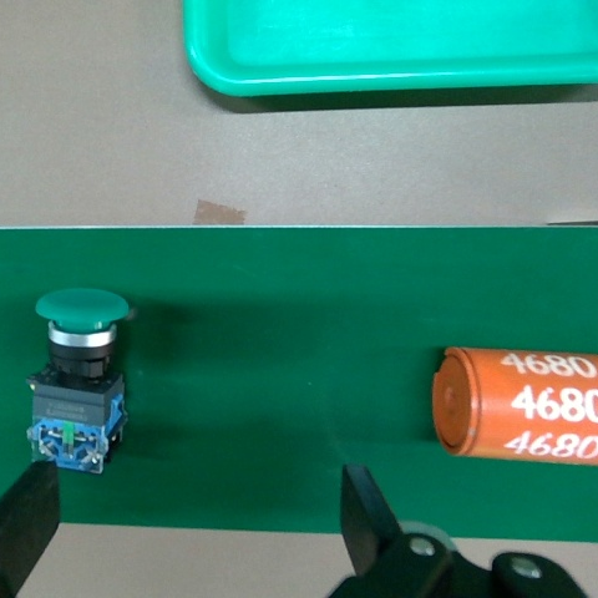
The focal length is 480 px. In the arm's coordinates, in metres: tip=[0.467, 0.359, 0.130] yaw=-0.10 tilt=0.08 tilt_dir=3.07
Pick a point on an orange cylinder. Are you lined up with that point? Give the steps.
Orange cylinder: pixel (530, 405)
Spot straight below the gripper: (223, 410)
Offset right in the picture ≈ 0.121 m
Offset up in the picture ≈ 0.016 m
Picture right, in the arm's axes = (cos(yaw), sin(yaw)) = (cos(-0.10), sin(-0.10)) = (0.995, -0.100)
Picture up, in the arm's axes = (-sin(yaw), cos(yaw)) = (0.100, 0.995)
Move = offset right × picture right + offset up × picture up = 0.121 × (0.995, -0.100) + 0.016 × (0.100, 0.995) = (0.122, 0.004) m
New position = tip + move = (0.467, 0.359) + (0.122, 0.004) = (0.589, 0.363) m
Length of the move = √(0.122² + 0.004²) = 0.122 m
Lined up (within 0.02 m)? 0.122 ≥ 0.02, so no
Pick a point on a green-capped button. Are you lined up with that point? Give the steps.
Green-capped button: pixel (79, 310)
Spot straight below the gripper: (223, 410)
Offset right in the picture ≈ -0.058 m
Offset up in the picture ≈ 0.051 m
Picture right, in the arm's axes = (cos(yaw), sin(yaw)) = (cos(-0.10), sin(-0.10)) = (0.995, -0.100)
Picture up, in the arm's axes = (-sin(yaw), cos(yaw)) = (0.100, 0.995)
Move = offset right × picture right + offset up × picture up = -0.058 × (0.995, -0.100) + 0.051 × (0.100, 0.995) = (-0.053, 0.057) m
New position = tip + move = (0.467, 0.359) + (-0.053, 0.057) = (0.414, 0.416) m
Length of the move = √((-0.053)² + 0.057²) = 0.078 m
Lined up (within 0.02 m)? 0.078 ≥ 0.02, so no
